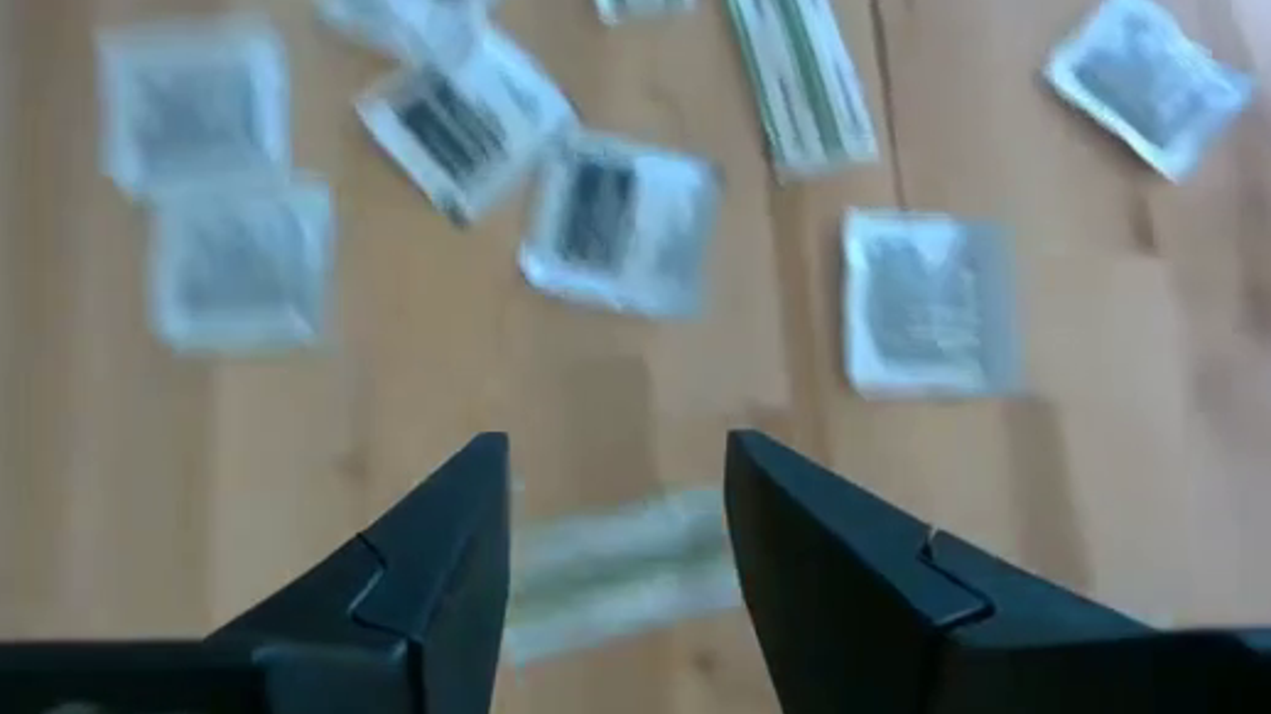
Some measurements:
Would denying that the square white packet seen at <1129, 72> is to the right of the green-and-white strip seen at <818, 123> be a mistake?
Yes.

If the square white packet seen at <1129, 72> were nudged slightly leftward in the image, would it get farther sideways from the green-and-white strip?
No.

